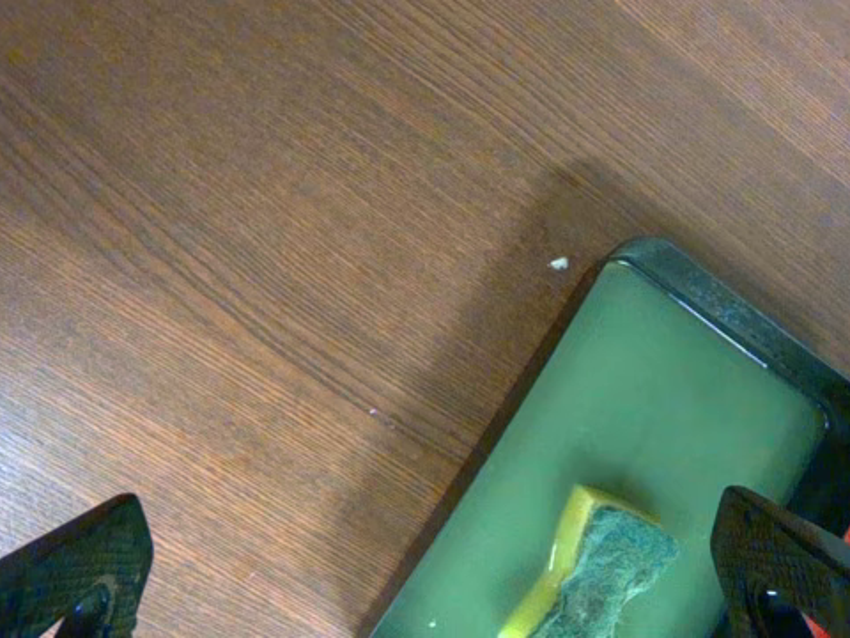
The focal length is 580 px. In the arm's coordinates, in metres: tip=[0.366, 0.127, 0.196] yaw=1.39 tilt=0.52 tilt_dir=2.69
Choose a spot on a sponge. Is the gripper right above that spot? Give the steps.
Sponge: pixel (613, 548)
Spot straight below the gripper: (371, 403)
Gap right in the picture: about 0.121 m
Gap up in the picture: about -0.070 m
Picture right, in the arm's axes = (cos(yaw), sin(yaw)) = (cos(1.39), sin(1.39)) = (0.180, 0.984)
Picture up, in the arm's axes = (-sin(yaw), cos(yaw)) = (-0.984, 0.180)
Move = gap right * picture right + gap up * picture up = 0.121 * (0.180, 0.984) + (-0.070) * (-0.984, 0.180) = (0.091, 0.106) m
Goal = tip + move = (0.366, 0.127) + (0.091, 0.106) = (0.457, 0.233) m
Length of the move = sqrt(0.091^2 + 0.106^2) = 0.140 m
Lined up (within 0.02 m)? 0.140 >= 0.02, so no
